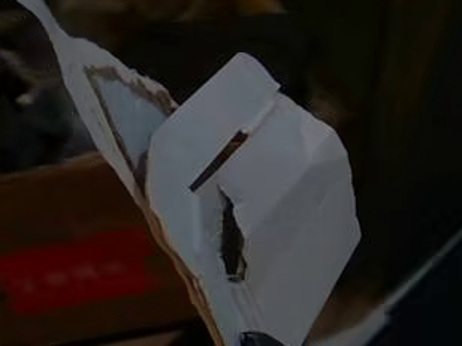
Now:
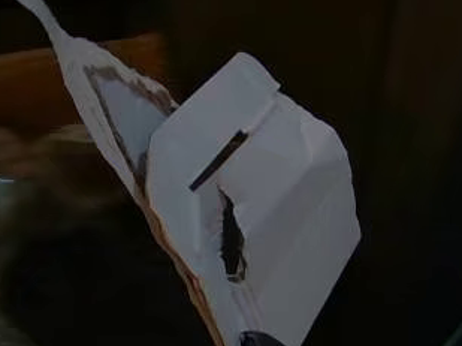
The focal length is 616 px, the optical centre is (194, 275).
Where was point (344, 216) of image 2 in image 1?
on the gripper
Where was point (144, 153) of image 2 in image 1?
on the gripper
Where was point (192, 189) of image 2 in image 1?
on the gripper
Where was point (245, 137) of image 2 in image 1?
on the gripper
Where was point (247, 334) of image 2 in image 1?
on the gripper
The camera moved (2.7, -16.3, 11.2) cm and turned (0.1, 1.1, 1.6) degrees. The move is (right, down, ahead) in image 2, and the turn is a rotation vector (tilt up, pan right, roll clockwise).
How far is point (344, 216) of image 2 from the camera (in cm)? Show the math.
In image 1: it moves with the camera, so can't triangulate
Depth ≈ 17.4 cm
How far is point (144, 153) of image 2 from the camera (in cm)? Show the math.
In image 1: it moves with the camera, so can't triangulate
Depth ≈ 11.5 cm
